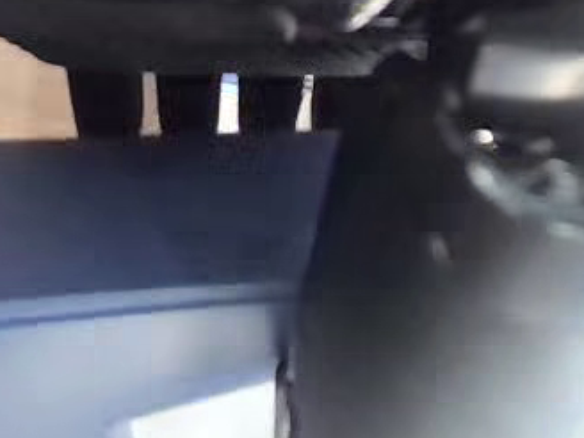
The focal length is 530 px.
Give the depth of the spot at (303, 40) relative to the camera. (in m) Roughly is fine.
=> 0.06 meters
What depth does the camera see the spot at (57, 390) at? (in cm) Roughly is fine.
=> 9 centimeters
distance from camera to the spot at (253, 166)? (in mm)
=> 91 millimeters
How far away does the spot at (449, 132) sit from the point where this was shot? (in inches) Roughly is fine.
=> 2 inches
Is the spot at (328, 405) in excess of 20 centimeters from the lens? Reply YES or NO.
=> NO
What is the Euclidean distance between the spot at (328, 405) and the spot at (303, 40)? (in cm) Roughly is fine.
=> 4 centimeters
